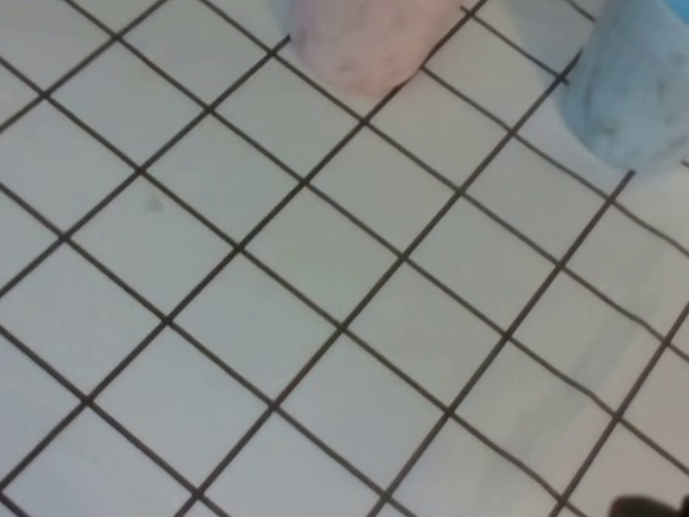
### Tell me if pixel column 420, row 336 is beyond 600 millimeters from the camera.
No.

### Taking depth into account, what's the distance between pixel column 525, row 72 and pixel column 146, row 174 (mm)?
Approx. 172 millimeters.

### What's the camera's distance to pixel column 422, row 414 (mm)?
Approx. 334 millimeters.

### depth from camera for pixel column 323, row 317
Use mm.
Approx. 343 millimeters.

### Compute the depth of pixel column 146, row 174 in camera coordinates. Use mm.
Approx. 355 millimeters.

